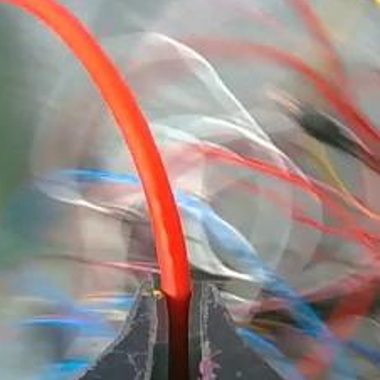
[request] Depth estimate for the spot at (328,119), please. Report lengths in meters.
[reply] 0.333 meters
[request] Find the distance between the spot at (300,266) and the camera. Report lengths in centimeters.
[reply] 32.5 centimeters
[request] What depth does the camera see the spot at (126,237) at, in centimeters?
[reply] 35.9 centimeters
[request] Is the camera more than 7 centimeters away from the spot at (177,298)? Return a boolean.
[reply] true
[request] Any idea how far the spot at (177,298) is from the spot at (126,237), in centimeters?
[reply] 23.1 centimeters
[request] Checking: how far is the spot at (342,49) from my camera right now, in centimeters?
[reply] 35.9 centimeters
